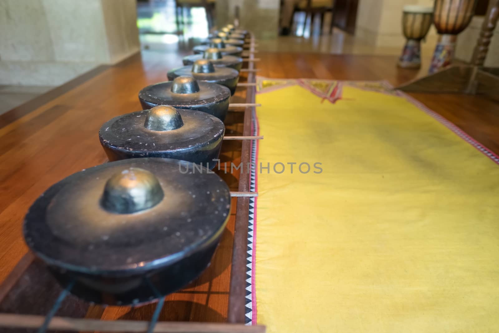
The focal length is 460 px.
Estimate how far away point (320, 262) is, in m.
0.97
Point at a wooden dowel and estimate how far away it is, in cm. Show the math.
Location: (244, 138)
Edge pixels: (223, 138), (263, 137)
Apparent size = √((263 - 223)² + (138 - 137)²) = 40 px
Actual size ≈ 8.9 cm
Distance = focal length × actual size / apparent size = 460 × 8.9 / 40 = 102.3 cm
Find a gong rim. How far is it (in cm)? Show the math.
Location: (141, 223)
Edge pixels: (24, 235), (229, 205)
Apparent size = √((229 - 24)² + (235 - 205)²) = 207 px
Actual size ≈ 28.6 cm
Distance = focal length × actual size / apparent size = 460 × 28.6 / 207 = 63.6 cm
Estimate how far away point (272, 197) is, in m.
1.19
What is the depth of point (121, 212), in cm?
64.5
